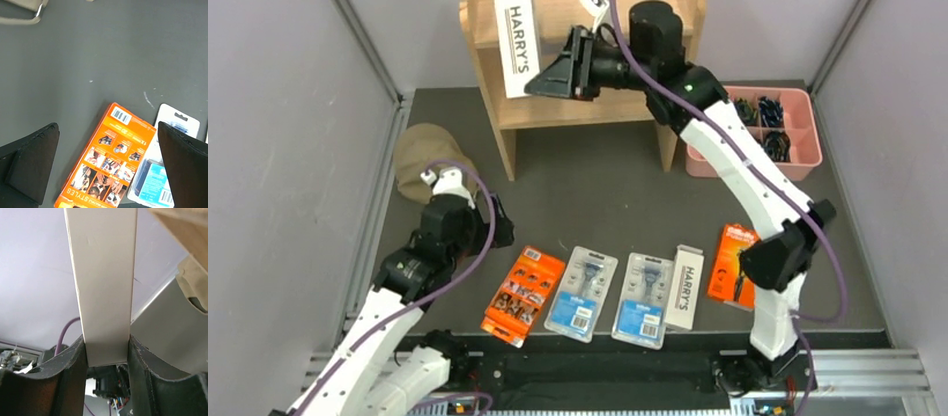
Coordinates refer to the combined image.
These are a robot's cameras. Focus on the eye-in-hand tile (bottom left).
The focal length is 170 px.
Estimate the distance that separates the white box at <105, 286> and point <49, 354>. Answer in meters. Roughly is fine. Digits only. 0.28
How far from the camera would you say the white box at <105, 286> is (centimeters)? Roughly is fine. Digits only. 10
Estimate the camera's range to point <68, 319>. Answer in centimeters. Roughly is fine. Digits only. 77
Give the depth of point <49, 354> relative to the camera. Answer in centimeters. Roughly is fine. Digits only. 33
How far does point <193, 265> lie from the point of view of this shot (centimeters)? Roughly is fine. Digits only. 46
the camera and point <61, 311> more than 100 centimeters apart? no
